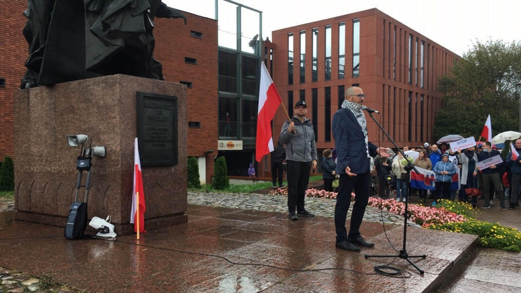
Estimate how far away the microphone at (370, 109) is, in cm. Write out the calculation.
Edges: (362, 106), (379, 113)
Actual size parallel to the image plane ≈ 21.2 cm
Apparent size = √((379 − 362)² + (113 − 106)²) = 18 px
Focal length ≈ 440 px
Depth = focal length × actual size ÷ apparent size = 440 × 21.2 ÷ 18 = 518.2 cm
